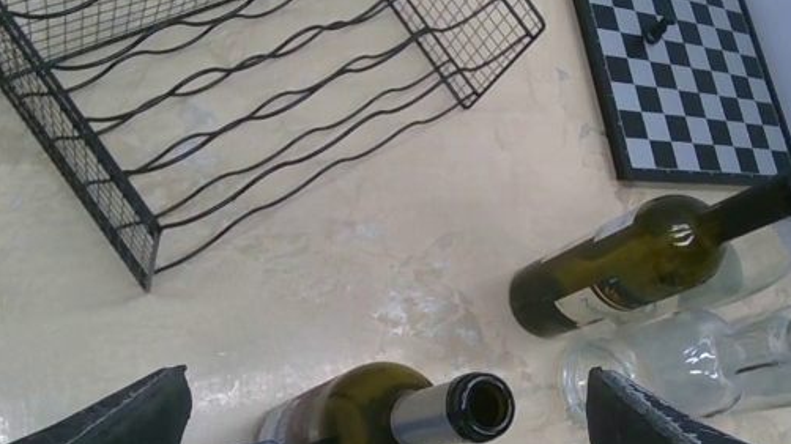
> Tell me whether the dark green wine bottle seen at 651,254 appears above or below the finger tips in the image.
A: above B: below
A
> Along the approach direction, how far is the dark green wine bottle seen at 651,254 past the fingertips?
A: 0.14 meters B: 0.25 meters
B
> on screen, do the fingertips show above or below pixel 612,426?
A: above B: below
A
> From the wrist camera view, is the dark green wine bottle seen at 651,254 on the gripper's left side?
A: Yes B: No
B
